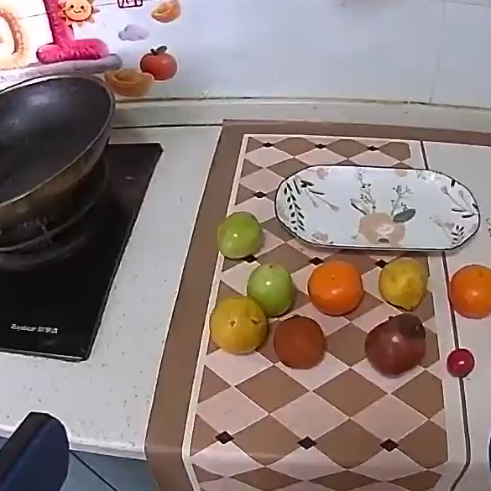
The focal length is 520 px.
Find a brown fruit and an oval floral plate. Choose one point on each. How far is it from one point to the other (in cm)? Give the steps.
Brown fruit: at (396, 345), depth ≈ 50.5 cm
Oval floral plate: at (326, 205), depth ≈ 70.5 cm
Gap across the image ≈ 17.1 cm
Depth gap = 70.5 − 50.5 = 20.0 cm
Total distance = √(gap across the image² + depth gap²) = √(17.1² + 20.0²) = 26.3 cm
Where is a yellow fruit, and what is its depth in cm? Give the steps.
Position in the image: (237, 326)
Opposite edges: (209, 324), (267, 324)
Size in pixels = 267 − 209 = 58 px
True size ≈ 6.2 cm
Distance = focal length × true size / size in pixels = 520 × 6.2 / 58 = 55.6 cm
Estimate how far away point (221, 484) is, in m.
0.526
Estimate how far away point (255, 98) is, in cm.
82.5
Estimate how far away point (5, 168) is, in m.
0.703
